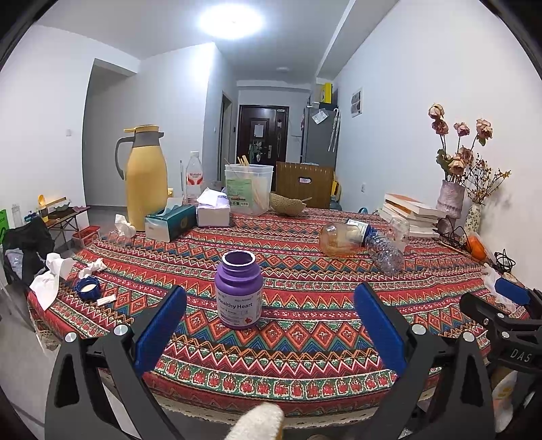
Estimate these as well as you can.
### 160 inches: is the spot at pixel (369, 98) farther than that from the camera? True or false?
False.

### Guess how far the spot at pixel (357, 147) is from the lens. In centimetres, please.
217.1 centimetres.

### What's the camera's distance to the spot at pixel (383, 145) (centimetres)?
153.7 centimetres.

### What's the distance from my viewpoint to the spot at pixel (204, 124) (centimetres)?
255.8 centimetres.

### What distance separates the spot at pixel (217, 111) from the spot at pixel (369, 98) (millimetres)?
2398 millimetres.

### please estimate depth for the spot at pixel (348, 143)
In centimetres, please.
250.2 centimetres.

